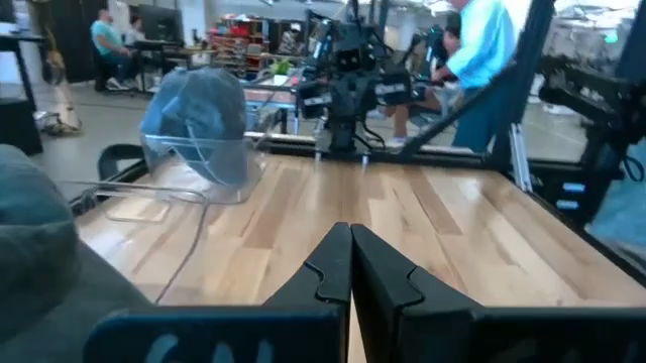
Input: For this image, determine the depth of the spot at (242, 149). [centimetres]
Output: roughly 57.8 cm
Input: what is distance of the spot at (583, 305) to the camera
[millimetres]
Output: roughly 342 mm
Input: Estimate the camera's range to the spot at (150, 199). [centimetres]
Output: roughly 49.6 cm
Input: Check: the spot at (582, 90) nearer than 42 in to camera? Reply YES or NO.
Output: YES
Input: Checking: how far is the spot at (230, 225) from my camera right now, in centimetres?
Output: roughly 44.4 cm
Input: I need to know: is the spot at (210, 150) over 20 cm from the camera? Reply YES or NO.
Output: YES
